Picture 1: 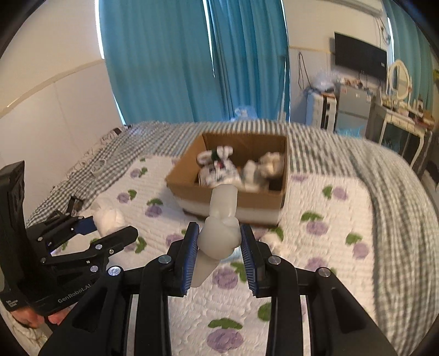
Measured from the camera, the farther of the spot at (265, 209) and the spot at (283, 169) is the spot at (283, 169).
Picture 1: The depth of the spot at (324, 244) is 26.8 cm.
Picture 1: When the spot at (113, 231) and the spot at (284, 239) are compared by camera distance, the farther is the spot at (284, 239).
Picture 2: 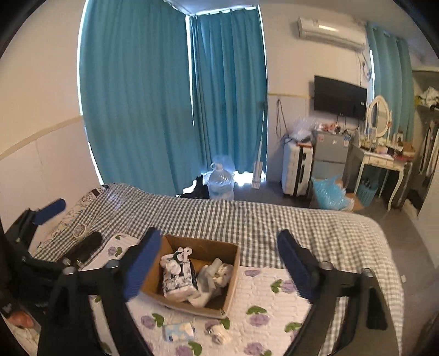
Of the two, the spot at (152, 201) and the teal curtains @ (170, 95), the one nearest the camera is the spot at (152, 201).
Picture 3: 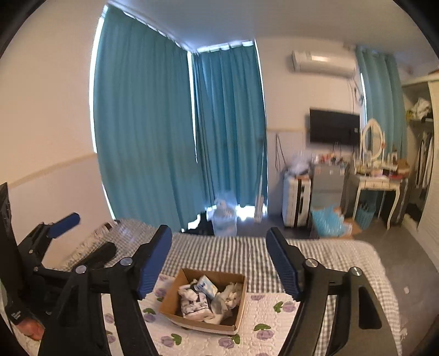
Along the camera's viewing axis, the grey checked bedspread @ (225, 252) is 69.0 cm out.
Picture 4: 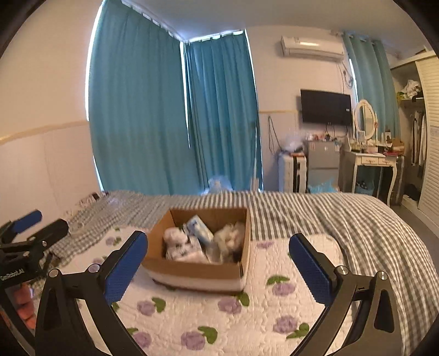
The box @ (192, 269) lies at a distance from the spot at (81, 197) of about 85.8 cm.
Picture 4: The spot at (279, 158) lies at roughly 193.0 cm from the camera.
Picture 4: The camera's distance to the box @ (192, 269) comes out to 27.2 cm.
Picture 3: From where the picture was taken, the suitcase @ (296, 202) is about 174.5 cm away.
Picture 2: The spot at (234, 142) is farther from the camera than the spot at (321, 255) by 181.2 cm.
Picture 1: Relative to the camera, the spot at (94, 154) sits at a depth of 67.9 cm.
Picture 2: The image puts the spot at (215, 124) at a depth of 218.0 cm.
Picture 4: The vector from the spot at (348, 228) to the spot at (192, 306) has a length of 46.7 cm.
